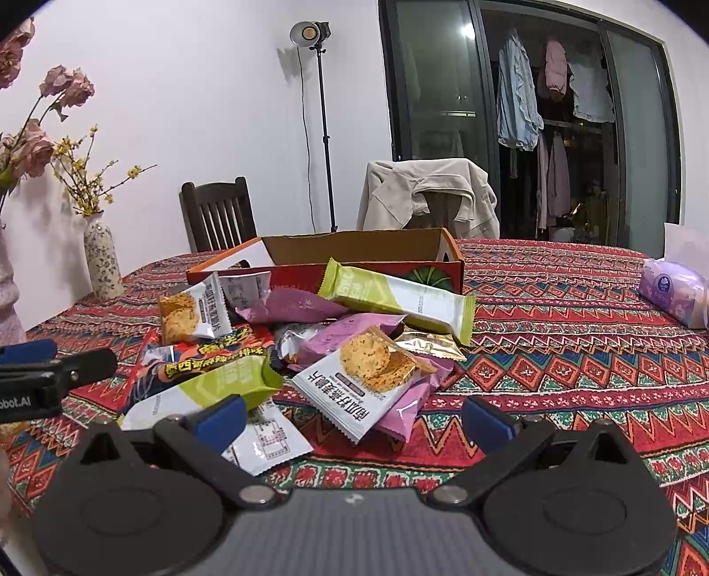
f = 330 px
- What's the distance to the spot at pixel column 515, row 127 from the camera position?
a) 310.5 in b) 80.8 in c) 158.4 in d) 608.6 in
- b
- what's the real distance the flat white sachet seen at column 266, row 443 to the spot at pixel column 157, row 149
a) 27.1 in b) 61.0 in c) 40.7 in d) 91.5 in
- c
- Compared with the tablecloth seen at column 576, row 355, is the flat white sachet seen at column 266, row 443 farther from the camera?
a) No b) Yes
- a
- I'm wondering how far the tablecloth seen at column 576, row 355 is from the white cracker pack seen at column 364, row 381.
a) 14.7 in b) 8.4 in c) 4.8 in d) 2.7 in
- b
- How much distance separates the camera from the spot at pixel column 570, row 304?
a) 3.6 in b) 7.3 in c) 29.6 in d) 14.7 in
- d
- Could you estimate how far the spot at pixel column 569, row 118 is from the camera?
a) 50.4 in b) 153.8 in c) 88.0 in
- c
